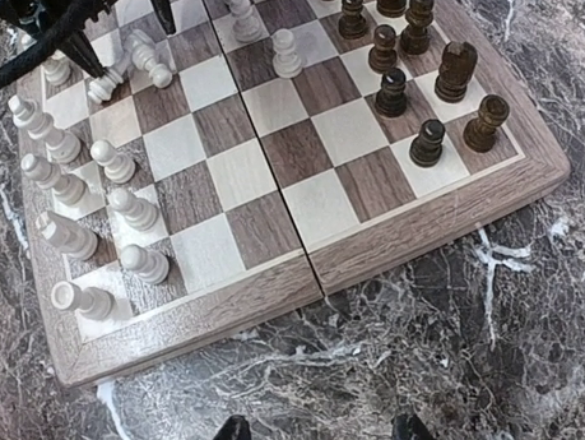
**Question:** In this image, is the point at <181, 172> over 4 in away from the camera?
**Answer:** Yes.

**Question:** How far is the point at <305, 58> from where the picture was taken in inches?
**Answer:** 9.0 in.

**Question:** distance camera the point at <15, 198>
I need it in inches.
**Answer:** 10.1 in.

